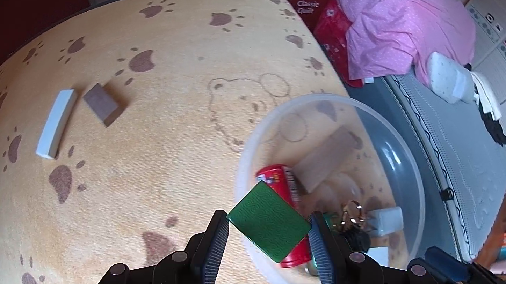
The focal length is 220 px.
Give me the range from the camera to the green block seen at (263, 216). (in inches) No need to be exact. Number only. 4
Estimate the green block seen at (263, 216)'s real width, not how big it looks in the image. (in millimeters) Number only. 37
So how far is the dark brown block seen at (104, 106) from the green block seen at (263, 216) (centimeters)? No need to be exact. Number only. 21
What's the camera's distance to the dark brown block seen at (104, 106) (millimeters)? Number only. 184
